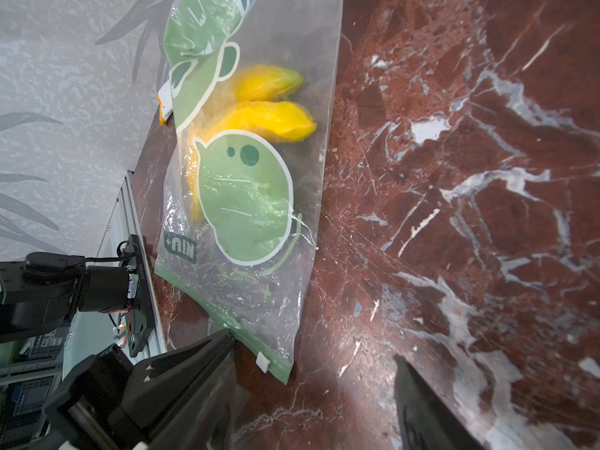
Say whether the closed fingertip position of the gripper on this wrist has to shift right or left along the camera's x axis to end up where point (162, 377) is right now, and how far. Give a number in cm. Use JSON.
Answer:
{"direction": "left", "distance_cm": 10.4}

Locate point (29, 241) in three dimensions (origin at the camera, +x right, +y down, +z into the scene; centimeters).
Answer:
(-61.2, 3.6, 60.8)

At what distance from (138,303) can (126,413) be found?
9.99 inches

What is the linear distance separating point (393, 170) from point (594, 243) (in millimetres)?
91

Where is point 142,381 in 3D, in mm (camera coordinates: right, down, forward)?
(-115, 108, 192)

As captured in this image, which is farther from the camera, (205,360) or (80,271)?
(80,271)

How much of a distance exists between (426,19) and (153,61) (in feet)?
1.88

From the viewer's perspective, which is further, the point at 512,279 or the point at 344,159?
the point at 344,159

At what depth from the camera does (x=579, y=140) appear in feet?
0.32

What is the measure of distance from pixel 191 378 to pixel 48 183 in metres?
0.61

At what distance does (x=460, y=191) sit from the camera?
4.92 inches

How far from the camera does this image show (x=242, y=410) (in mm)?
209

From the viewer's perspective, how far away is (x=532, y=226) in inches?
4.07

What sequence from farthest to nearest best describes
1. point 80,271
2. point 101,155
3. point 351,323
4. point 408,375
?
point 101,155 → point 80,271 → point 351,323 → point 408,375

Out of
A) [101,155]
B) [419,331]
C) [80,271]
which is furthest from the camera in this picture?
[101,155]

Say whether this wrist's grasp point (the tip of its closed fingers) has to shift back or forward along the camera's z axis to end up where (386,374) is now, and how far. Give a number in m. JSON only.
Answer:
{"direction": "forward", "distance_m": 0.041}

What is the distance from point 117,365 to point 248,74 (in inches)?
9.37

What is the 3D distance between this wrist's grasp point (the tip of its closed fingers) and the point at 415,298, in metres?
0.07

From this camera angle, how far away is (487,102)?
0.404 feet

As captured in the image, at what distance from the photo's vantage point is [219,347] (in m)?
0.21

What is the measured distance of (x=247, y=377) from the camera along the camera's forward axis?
211mm

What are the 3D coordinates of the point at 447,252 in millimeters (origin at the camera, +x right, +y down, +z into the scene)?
(75, 13, 124)

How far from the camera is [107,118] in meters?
0.56

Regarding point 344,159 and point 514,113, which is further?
point 344,159

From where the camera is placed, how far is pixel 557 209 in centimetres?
9.9

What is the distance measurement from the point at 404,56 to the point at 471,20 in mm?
38

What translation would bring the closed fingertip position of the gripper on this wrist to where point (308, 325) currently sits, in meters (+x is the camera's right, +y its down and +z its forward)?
(0.001, 0.014, 0.083)
